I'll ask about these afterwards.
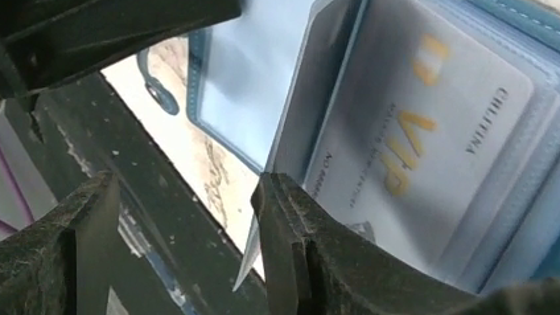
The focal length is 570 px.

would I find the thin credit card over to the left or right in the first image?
right
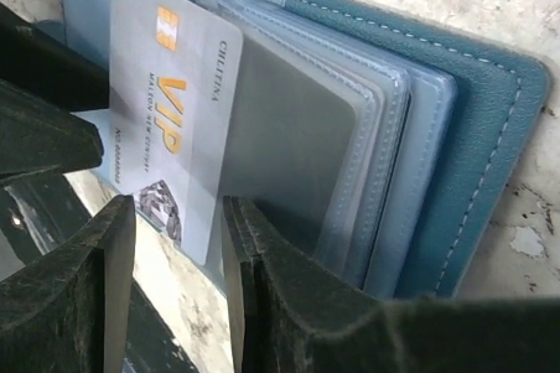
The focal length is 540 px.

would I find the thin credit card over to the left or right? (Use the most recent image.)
left
